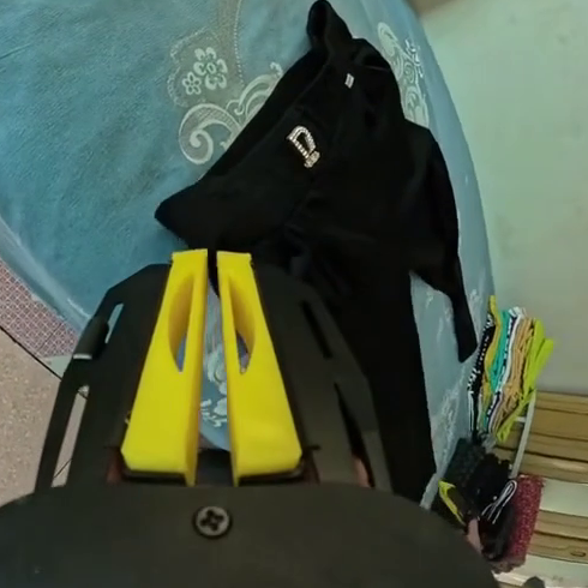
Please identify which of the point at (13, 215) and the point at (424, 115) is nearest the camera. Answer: point at (13, 215)
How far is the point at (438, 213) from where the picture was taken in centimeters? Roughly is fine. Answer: 78
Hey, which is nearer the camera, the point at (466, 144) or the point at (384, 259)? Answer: point at (384, 259)
